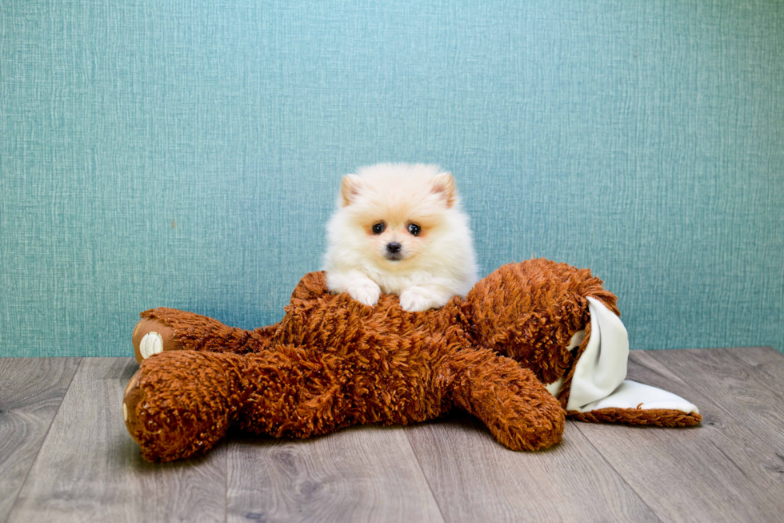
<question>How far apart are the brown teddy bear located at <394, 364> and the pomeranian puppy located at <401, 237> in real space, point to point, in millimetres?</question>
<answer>approximately 130mm</answer>
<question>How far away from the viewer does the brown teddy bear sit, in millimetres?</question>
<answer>approximately 865mm</answer>
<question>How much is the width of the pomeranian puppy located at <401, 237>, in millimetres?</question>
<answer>approximately 157mm</answer>
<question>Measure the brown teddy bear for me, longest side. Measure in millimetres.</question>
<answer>approximately 541mm</answer>
